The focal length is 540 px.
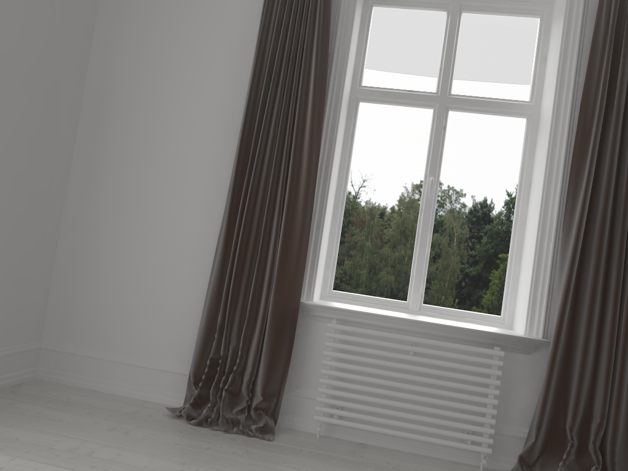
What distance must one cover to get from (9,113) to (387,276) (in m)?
2.19

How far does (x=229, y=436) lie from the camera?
263 centimetres

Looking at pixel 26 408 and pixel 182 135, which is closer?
pixel 26 408

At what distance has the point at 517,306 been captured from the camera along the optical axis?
3.02m

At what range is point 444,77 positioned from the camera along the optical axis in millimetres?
3246

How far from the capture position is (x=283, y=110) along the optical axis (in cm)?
290

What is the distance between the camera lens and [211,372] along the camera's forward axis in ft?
9.50

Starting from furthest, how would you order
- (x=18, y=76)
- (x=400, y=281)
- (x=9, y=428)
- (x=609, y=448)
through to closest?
(x=400, y=281)
(x=18, y=76)
(x=609, y=448)
(x=9, y=428)

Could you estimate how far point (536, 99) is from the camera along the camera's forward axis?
10.4ft

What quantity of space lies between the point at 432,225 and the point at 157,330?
1696 millimetres

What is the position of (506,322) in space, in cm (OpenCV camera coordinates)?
(109, 50, 309)

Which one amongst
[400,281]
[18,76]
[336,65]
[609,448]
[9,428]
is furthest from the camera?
[400,281]

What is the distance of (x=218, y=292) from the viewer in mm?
2905

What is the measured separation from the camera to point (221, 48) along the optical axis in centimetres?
313

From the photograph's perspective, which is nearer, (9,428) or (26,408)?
(9,428)

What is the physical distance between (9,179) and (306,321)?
1.68m

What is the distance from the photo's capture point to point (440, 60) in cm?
329

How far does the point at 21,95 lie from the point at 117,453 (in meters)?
1.80

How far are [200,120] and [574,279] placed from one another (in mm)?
2152

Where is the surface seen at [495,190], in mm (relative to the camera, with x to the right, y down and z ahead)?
(1066, -264, 3187)

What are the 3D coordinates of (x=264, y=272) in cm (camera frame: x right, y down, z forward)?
(-26, 20, 287)

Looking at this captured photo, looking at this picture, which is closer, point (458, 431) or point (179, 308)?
point (458, 431)

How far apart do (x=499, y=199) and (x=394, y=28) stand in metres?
1.23
